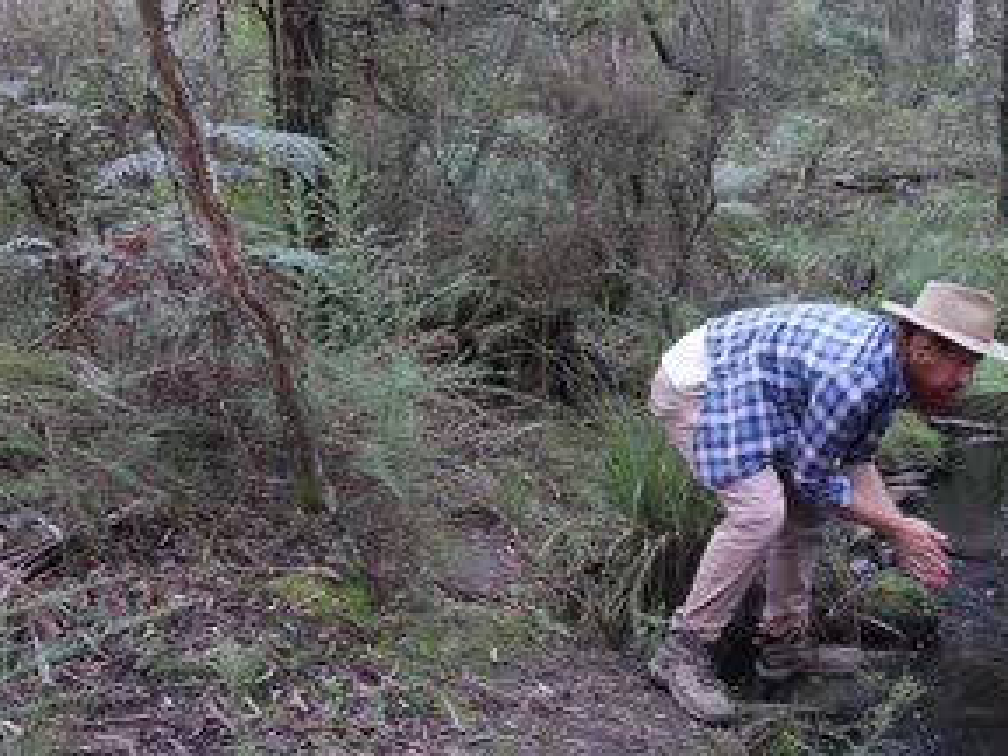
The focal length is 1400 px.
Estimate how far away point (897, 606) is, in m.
5.098
